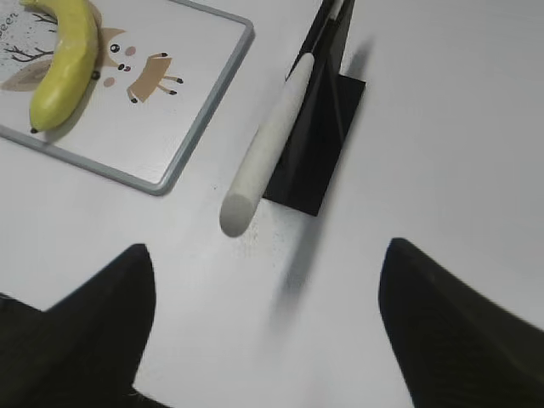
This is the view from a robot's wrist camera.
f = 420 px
(1) In a straight line, how far is the black stand at (x=304, y=169) from the fingertips?
A) 42 cm B) 17 cm C) 27 cm D) 11 cm
Solution: C
